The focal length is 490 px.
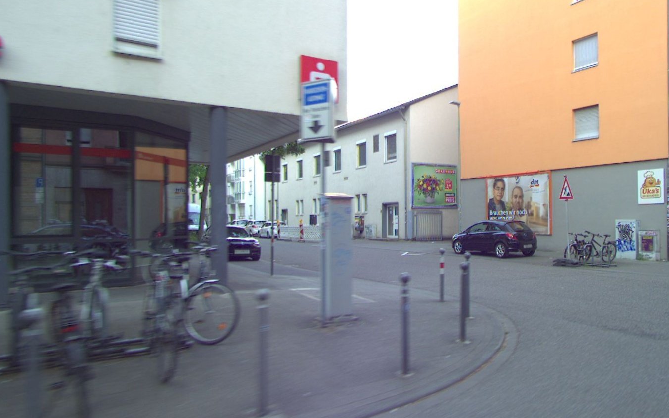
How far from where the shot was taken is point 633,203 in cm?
1764

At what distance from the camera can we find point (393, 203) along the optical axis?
111 ft

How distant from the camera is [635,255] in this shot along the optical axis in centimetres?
1725

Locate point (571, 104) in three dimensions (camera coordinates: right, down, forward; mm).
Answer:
(10034, -4253, 20286)

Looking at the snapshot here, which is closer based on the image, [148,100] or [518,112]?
[148,100]

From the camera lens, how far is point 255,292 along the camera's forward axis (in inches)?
353

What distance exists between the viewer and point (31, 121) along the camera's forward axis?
900 centimetres

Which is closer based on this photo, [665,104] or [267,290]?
[267,290]

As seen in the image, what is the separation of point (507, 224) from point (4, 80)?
53.5 feet

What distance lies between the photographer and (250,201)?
58979 mm

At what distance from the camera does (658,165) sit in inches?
663

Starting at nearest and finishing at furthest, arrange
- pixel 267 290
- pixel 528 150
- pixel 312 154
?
pixel 267 290 < pixel 528 150 < pixel 312 154

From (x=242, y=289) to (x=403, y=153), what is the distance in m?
24.4

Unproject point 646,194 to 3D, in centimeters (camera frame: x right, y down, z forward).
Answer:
(1134, -52, 1722)

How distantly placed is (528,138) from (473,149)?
11.4 feet

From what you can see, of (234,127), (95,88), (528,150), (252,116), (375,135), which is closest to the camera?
(95,88)

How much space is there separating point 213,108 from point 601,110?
16087 millimetres

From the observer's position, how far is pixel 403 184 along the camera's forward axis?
32.2 metres

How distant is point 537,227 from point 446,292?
1334 cm

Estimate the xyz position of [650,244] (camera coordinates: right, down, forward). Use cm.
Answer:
(1124, 123, 1680)

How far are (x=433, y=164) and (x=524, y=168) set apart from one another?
10395mm

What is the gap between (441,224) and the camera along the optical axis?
32.3 meters
